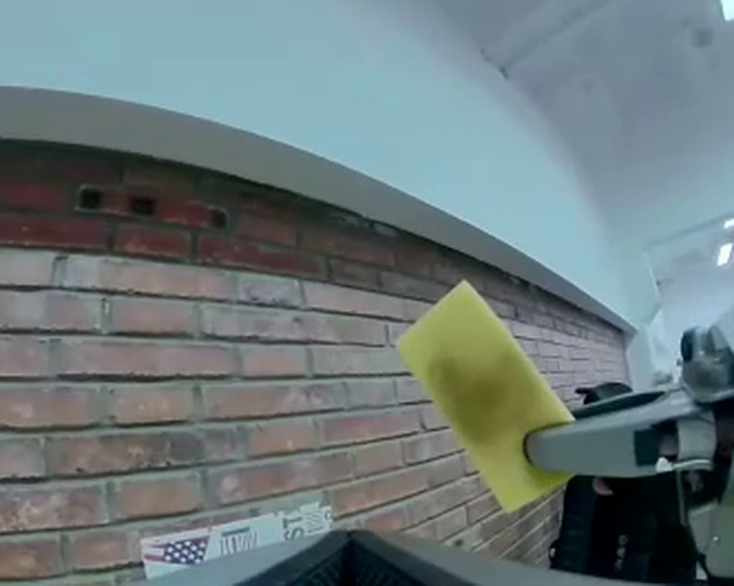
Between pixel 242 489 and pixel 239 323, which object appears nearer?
pixel 242 489

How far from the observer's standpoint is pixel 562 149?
207.0cm

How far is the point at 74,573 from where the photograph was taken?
204mm

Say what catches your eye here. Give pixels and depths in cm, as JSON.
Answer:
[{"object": "flag card", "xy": [237, 540], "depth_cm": 30.2}, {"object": "cloth", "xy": [487, 394], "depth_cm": 20.8}]

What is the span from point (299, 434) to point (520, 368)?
368 millimetres

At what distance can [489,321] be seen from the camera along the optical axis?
0.22 m

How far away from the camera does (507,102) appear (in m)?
1.50

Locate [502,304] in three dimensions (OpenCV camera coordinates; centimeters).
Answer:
(42.3, 2.4, 102.3)

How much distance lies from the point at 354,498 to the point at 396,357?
0.28m

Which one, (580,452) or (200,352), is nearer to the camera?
(580,452)

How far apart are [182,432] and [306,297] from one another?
0.29 metres

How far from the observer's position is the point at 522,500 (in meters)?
0.18

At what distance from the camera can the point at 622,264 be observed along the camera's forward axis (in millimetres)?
2387

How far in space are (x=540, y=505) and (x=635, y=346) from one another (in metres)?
2.19

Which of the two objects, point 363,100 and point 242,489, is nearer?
point 242,489

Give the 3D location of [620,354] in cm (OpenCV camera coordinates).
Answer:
(187.4, 36.6, 215.0)

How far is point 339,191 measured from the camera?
0.59 meters

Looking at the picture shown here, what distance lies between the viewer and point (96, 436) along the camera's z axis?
0.29 metres
